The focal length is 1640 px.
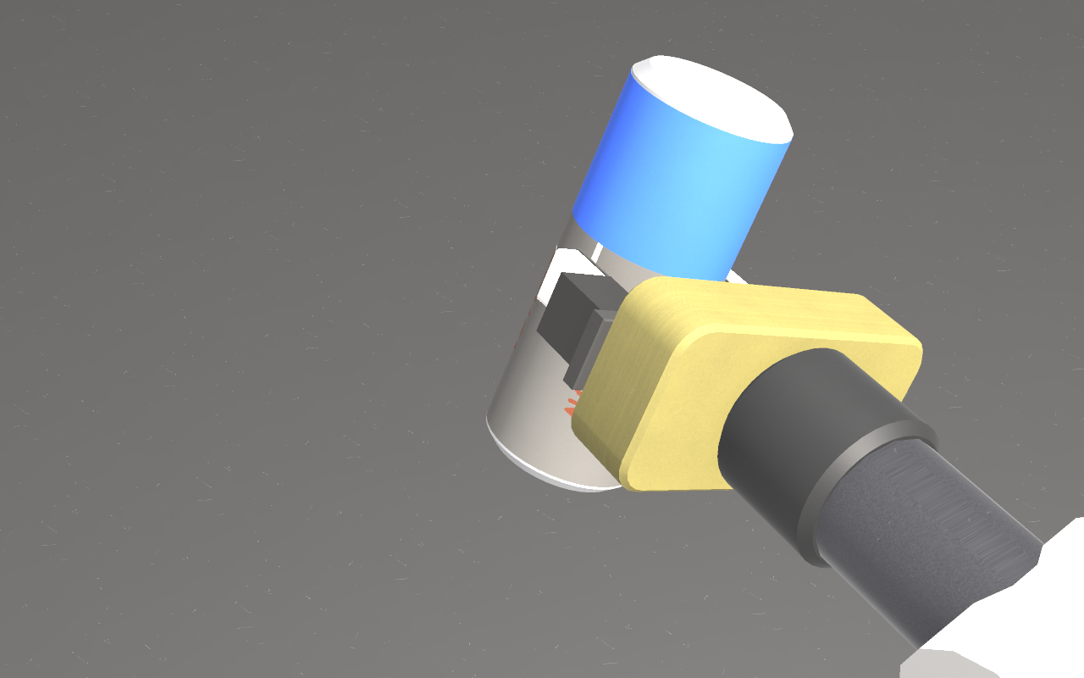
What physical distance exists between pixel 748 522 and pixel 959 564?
4.084 feet

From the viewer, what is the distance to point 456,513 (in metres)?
1.630

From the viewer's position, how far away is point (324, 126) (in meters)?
1.986

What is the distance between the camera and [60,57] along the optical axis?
205.2 cm

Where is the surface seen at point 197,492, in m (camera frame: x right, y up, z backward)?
(-0.343, -0.153, -1.636)

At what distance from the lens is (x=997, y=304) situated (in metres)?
1.834

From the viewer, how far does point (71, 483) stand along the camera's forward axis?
1638 millimetres

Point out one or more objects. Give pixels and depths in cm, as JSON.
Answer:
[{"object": "can", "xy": [640, 225], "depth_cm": 48.8}]

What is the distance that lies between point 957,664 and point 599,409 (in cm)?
12.4

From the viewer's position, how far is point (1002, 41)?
2131mm

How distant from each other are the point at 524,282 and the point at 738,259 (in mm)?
247

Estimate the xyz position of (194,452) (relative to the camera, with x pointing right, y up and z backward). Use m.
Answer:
(-0.353, -0.116, -1.667)

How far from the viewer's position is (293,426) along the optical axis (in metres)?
1.693

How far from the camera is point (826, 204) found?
1.927m

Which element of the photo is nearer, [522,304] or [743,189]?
[743,189]

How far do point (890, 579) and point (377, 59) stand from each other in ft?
5.682

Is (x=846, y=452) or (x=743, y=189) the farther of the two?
(x=743, y=189)

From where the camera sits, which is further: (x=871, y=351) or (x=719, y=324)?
(x=871, y=351)
